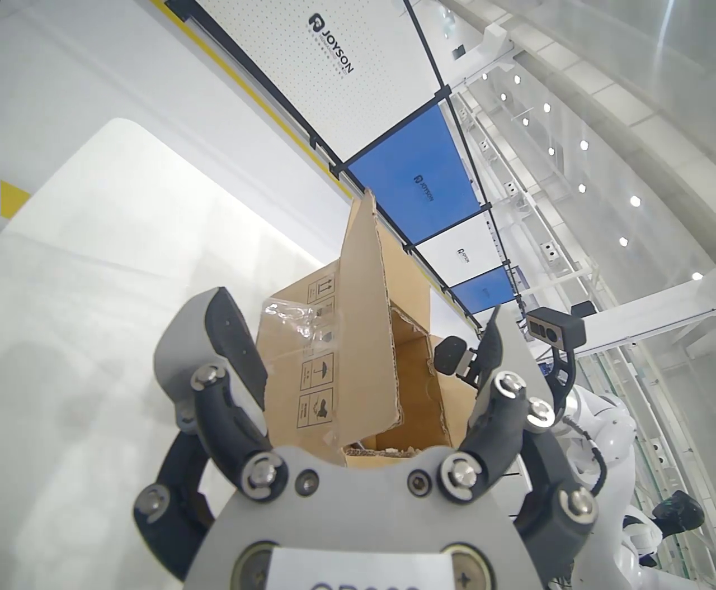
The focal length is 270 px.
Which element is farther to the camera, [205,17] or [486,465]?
[205,17]

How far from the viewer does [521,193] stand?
6.835 meters

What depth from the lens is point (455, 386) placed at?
0.549 meters

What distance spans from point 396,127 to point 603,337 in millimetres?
6361

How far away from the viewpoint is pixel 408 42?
169.7 cm

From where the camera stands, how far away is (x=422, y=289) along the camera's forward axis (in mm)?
581

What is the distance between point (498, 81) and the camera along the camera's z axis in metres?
7.869

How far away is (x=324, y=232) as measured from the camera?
1.921 meters

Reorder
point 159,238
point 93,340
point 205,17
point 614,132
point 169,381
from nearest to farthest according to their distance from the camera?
point 169,381 → point 93,340 → point 159,238 → point 205,17 → point 614,132

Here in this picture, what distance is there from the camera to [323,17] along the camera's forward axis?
1.529m

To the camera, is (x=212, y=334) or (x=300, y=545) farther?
(x=212, y=334)

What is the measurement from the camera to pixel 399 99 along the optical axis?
200.4cm

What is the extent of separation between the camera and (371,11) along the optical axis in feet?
5.034

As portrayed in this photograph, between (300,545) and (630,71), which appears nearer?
(300,545)

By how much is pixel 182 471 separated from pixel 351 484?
53mm

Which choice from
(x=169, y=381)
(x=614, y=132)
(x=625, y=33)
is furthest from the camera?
(x=614, y=132)

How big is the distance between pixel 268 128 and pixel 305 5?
0.725 meters

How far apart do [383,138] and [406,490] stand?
8.537 feet

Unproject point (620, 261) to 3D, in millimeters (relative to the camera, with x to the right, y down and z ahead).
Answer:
(6210, -810, 6158)

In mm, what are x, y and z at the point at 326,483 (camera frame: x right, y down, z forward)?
(-9, 44, 60)

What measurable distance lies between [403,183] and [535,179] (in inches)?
265.11

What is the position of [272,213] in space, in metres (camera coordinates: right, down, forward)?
(-0.517, -0.458, 1.486)

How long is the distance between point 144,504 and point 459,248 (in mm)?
3834
